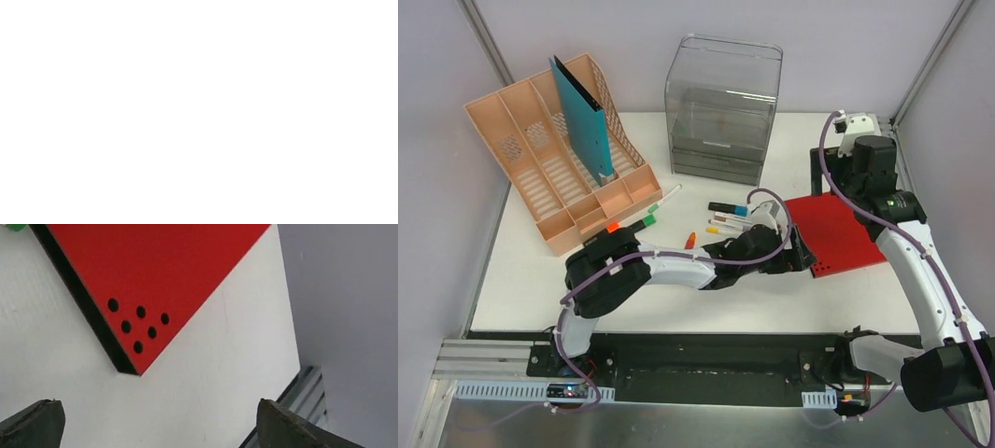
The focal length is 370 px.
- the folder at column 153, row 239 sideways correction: 4 mm to the left
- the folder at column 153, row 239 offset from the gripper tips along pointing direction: 126 mm
